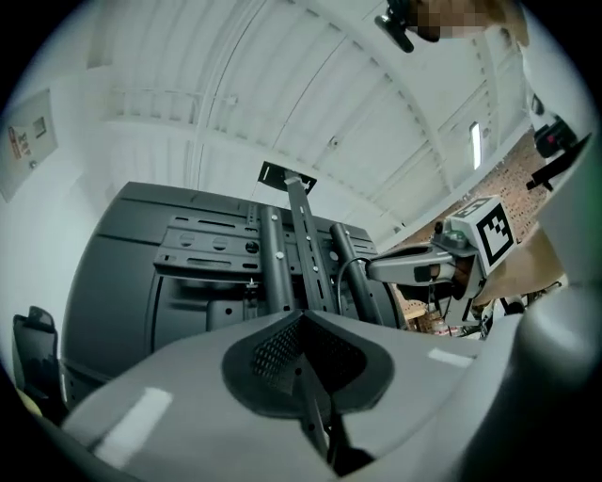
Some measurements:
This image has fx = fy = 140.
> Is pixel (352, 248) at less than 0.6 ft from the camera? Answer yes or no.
No
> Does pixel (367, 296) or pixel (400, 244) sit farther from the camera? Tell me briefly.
Looks like pixel (400, 244).
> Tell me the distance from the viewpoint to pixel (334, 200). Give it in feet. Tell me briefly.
7.4 ft, roughly.
